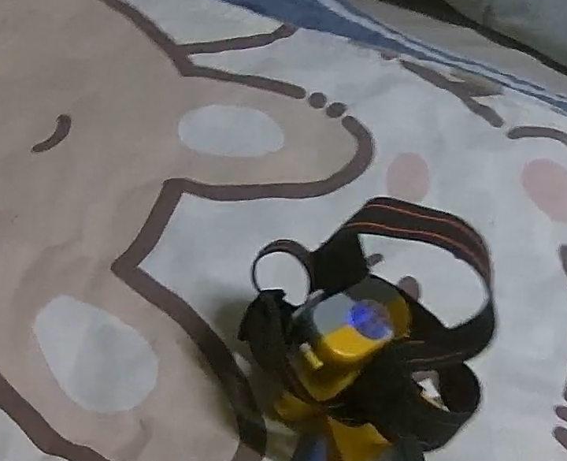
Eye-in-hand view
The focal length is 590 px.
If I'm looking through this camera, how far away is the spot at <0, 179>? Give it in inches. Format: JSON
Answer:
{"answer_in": 11.6}
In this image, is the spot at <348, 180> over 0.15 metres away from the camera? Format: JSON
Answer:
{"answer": true}
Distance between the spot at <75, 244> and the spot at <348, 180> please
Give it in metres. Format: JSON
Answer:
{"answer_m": 0.163}
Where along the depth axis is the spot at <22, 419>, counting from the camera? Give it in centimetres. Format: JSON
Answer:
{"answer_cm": 21.4}
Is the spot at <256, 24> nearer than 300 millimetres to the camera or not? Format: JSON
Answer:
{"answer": false}
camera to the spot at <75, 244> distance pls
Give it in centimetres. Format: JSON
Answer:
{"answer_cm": 28.3}
